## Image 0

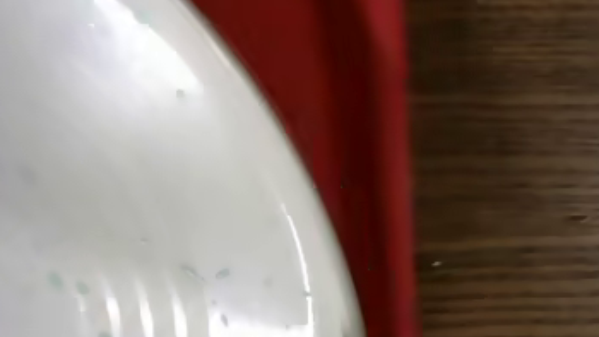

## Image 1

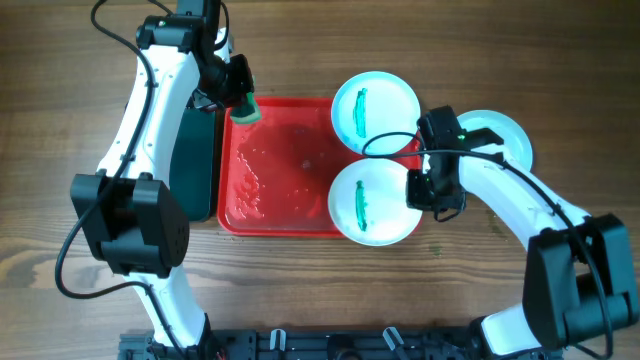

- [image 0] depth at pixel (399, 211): 10.9cm
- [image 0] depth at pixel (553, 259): 11.1cm
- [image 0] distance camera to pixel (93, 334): 11.5cm
